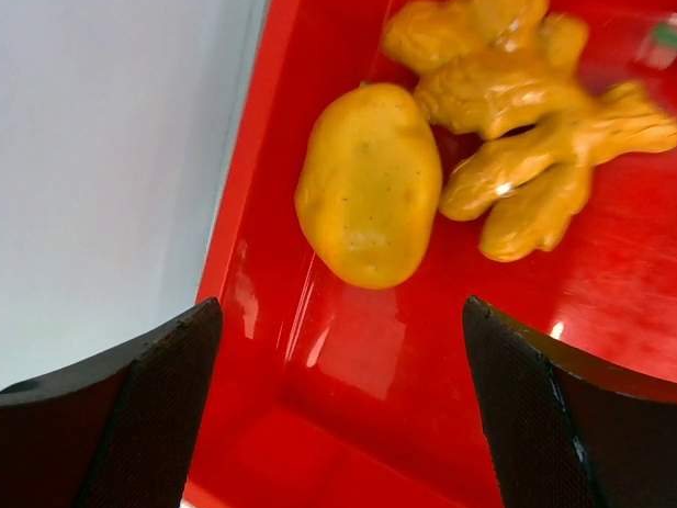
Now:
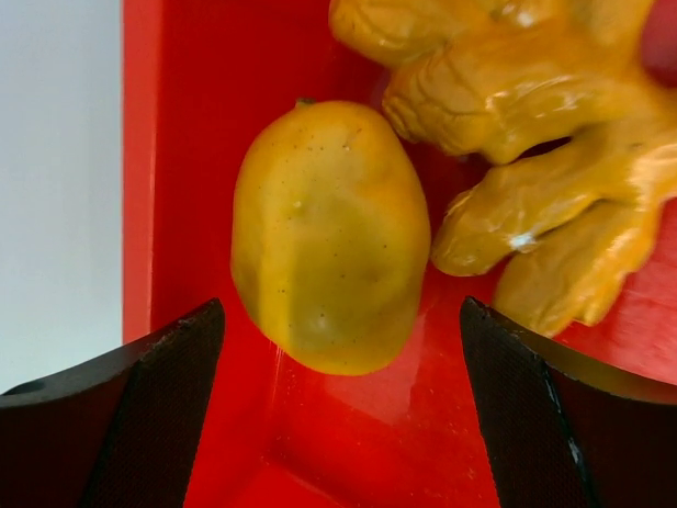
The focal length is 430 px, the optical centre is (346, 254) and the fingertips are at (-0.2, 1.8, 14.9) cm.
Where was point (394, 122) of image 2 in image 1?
[422, 107]
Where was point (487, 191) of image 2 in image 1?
[481, 156]
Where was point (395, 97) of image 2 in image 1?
[423, 90]
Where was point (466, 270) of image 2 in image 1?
[464, 213]
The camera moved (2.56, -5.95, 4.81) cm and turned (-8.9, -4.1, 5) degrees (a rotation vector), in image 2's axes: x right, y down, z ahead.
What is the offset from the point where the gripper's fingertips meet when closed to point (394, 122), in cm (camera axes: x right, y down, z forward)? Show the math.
Same point in image 1: (422, 107)
Lens distortion: small
With the camera's turn undone = (422, 107) rotated by (8.9, 4.1, -5) degrees = (443, 16)
Disparity in y = 16 − 122 = -106 px
Pixels from centre = 16 − 254 = -238 px
Depth = (focal length × move down − pixels from centre × move ahead) / disparity = (430 × (-5.95) − (-238) × 4.81) / (-106) = (-2558.5 − (-1144.78)) / (-106) = -1413.72 / (-106) = 13.3 cm
Right of the camera = (x − centre x) × depth / focal length = (394 − 346) × 13.3 / 430 = 1.5 cm
Down from the camera = (y − centre y) × depth / focal length = (122 − 254) × 13.3 / 430 = -4.1 cm
Offset = (right, down, depth) − fingertips = (1.5, -4.1, 13.3) − (-0.2, 1.8, 14.9) = (1.7, -5.9, -1.6) cm
Between the fingers? no
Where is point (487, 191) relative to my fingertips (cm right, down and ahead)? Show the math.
Same point in image 1: (481, 156)
Lens distortion: small
With the camera's turn undone = (481, 156) rotated by (8.9, 4.1, -5) degrees = (511, 65)
Disparity in y = 65 − 191 = -126 px
Pixels from centre = 65 − 254 = -189 px
Depth = (focal length × move down − pixels from centre × move ahead) / disparity = (430 × (-5.95) − (-189) × 4.81) / (-126) = (-2558.5 − (-909.09)) / (-126) = -1649.41 / (-126) = 13.1 cm
Right of the camera = (x − centre x) × depth / focal length = (487 − 346) × 13.1 / 430 = 4.3 cm
Down from the camera = (y − centre y) × depth / focal length = (191 − 254) × 13.1 / 430 = -1.9 cm
Offset = (right, down, depth) − fingertips = (4.3, -1.9, 13.1) − (-0.2, 1.8, 14.9) = (4.5, -3.7, -1.8) cm
Between the fingers? no
